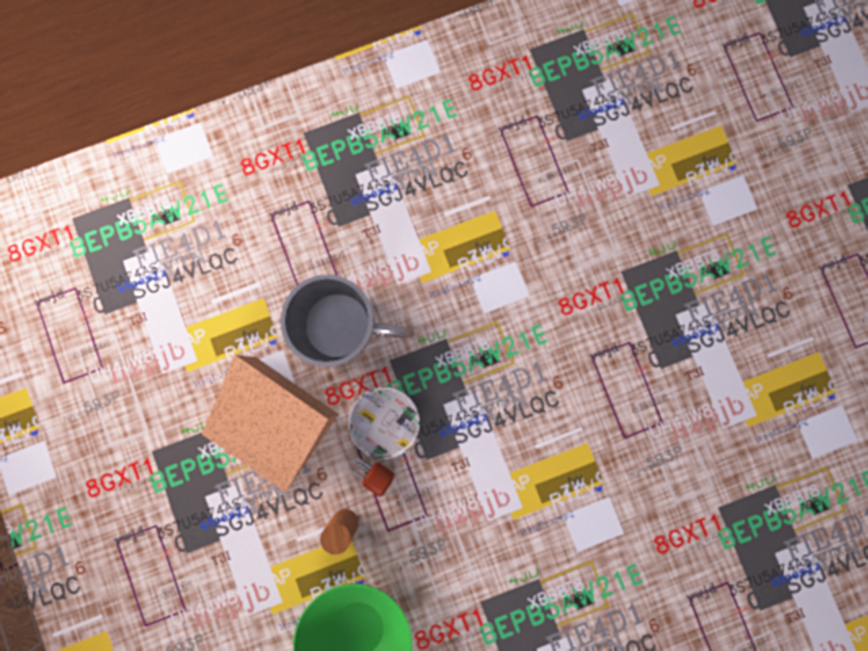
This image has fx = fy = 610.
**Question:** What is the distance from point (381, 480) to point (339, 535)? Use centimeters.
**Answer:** 6.4

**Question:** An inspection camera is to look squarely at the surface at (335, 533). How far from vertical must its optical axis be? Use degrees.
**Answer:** 0

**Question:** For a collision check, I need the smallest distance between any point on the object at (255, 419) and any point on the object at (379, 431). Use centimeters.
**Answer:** 1.3

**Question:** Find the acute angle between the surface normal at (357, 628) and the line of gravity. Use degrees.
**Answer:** 0

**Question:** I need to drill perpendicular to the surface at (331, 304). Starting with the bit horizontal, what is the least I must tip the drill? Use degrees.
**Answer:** 89

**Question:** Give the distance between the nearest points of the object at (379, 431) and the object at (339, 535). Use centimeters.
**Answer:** 6.1

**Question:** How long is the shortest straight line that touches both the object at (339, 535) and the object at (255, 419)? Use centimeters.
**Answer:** 5.5

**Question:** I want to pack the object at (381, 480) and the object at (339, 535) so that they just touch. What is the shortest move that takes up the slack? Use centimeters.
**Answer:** 3.2

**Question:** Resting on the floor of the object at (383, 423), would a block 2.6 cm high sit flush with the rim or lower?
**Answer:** No.

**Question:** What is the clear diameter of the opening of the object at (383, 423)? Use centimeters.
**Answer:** 7.0

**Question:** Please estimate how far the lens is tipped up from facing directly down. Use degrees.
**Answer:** 4

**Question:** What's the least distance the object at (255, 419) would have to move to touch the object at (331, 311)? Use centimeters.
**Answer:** 3.2

